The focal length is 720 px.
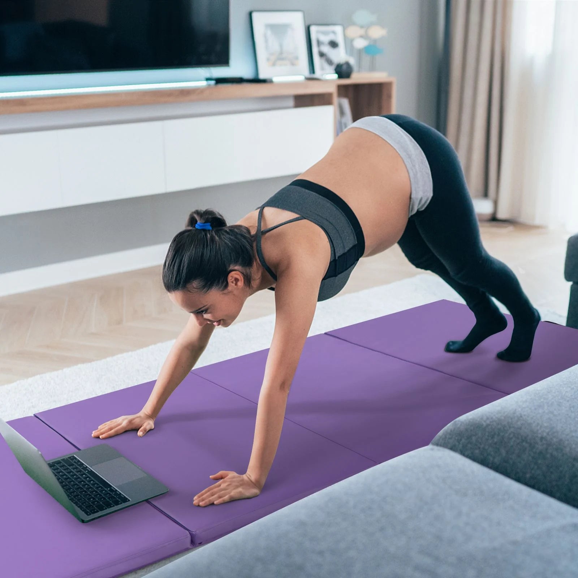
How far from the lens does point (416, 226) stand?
1979 mm

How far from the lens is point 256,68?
160 inches

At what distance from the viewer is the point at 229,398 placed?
1923mm

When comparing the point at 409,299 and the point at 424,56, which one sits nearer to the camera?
the point at 409,299

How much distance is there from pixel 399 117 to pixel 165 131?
1841 millimetres

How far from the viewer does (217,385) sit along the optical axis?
2.01 m

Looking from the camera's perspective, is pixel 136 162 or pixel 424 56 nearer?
pixel 136 162

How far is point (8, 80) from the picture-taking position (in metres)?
3.28

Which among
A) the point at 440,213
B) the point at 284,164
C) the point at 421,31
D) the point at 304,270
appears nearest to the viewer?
the point at 304,270

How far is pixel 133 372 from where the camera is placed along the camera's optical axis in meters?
2.54

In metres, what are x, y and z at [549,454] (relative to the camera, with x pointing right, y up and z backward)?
(0.40, -0.26, -1.12)

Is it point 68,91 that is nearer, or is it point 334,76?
point 68,91

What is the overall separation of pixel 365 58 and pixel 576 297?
2574 mm

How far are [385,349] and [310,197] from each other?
0.75m

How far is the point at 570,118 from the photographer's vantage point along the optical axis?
4434 millimetres

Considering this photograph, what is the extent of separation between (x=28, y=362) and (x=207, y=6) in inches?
81.1

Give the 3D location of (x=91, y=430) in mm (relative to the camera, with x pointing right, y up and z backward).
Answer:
(-479, -343, -1762)

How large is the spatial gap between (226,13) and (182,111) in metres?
0.55

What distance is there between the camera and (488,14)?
15.0 feet

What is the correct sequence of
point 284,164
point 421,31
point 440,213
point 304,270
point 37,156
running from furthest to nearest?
point 421,31 → point 284,164 → point 37,156 → point 440,213 → point 304,270

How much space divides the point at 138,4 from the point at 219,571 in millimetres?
3138

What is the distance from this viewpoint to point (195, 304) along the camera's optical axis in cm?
145

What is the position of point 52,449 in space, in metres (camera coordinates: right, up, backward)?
(-0.55, -0.37, -1.67)
